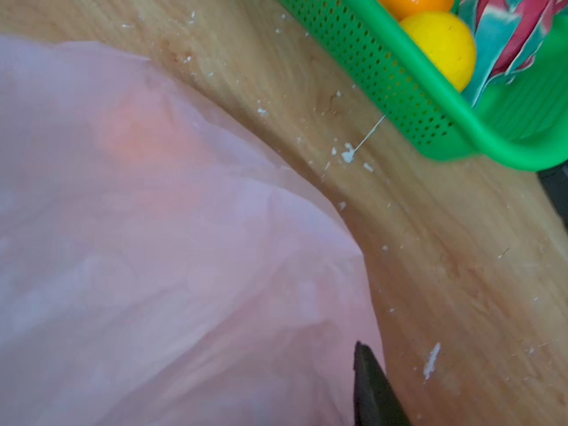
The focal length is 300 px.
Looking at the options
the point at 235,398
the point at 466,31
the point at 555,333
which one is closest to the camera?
the point at 235,398

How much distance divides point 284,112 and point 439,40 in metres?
0.132

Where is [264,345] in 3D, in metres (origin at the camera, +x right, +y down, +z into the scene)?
(-0.010, 0.069, 0.172)

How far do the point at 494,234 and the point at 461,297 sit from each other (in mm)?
71

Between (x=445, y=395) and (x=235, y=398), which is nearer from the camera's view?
(x=235, y=398)

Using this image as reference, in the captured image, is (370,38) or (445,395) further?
(445,395)

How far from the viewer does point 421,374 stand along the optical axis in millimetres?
233

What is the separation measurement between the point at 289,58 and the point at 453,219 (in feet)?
0.687

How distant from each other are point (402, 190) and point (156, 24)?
252 millimetres

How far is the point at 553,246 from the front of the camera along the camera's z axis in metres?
0.275

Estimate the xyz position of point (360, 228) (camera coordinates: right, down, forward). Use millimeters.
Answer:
(67, 12, 247)

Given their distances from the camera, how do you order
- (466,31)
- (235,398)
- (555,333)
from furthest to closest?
(555,333) > (466,31) > (235,398)

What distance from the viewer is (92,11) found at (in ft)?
0.813

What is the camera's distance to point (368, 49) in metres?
0.214

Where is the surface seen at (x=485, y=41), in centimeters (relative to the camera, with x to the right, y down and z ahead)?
(17.4, -13.8, 22.7)

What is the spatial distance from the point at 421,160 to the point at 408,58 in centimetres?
12.1

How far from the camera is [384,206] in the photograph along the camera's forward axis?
255 millimetres

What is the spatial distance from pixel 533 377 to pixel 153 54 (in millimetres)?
417

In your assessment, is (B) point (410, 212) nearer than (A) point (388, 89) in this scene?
No

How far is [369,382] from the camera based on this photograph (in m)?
0.075

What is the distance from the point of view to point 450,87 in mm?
167

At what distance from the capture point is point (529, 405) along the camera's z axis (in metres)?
0.241

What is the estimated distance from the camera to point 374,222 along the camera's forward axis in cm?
25.0
